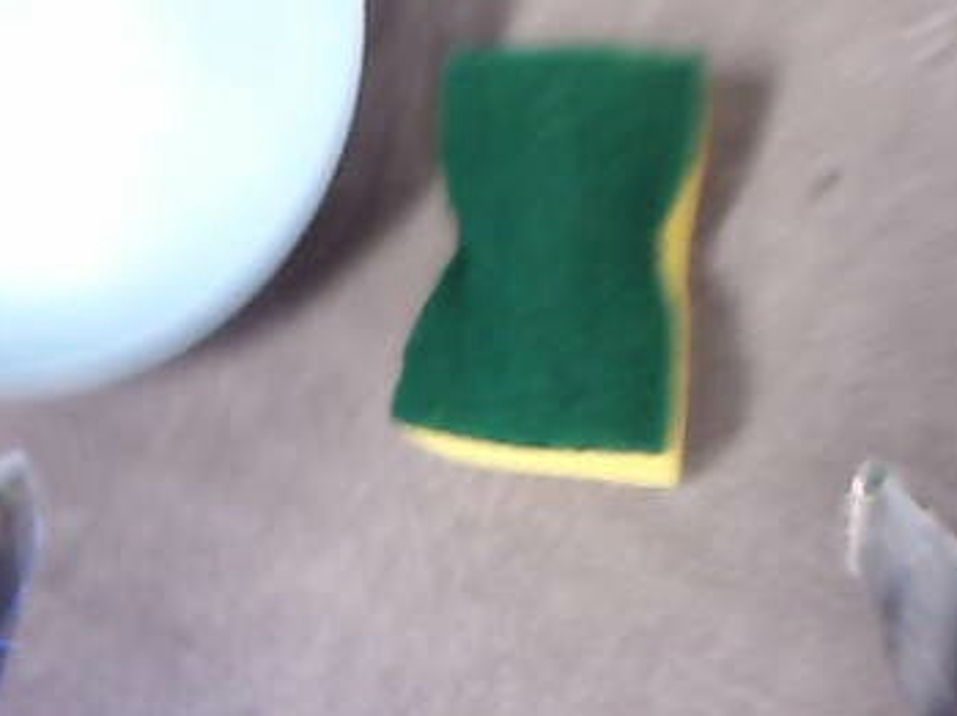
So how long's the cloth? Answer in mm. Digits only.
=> 104
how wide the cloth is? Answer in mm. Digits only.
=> 58
